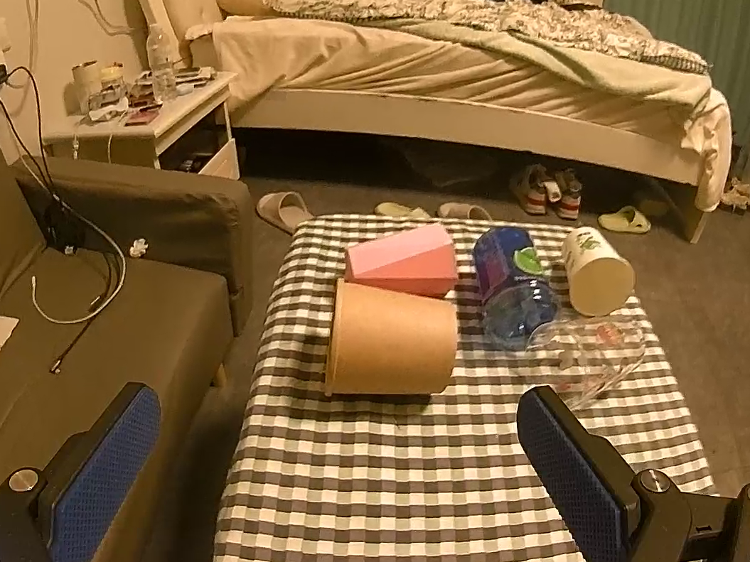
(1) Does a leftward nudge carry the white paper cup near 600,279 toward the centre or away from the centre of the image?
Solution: toward the centre
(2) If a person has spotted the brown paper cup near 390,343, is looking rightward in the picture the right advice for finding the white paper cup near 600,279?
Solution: yes
